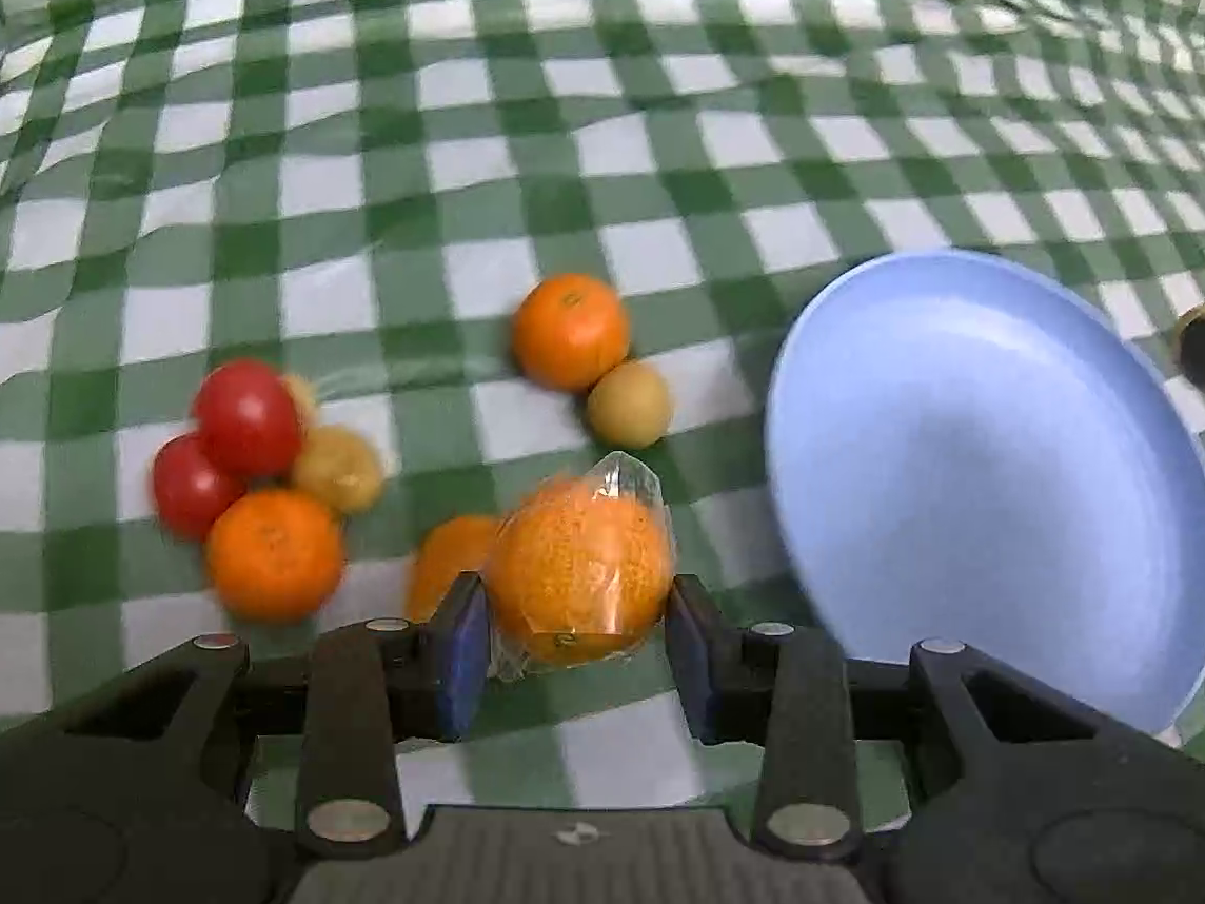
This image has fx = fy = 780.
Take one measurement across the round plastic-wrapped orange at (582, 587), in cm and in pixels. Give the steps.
Physical span: about 3.6 cm
Opposite edges: (564, 478), (595, 659)
Apparent span = sqrt((595 - 564)^2 + (659 - 478)^2) = 184 px
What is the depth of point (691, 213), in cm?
31.5
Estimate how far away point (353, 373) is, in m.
0.260
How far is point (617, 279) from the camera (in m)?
0.296
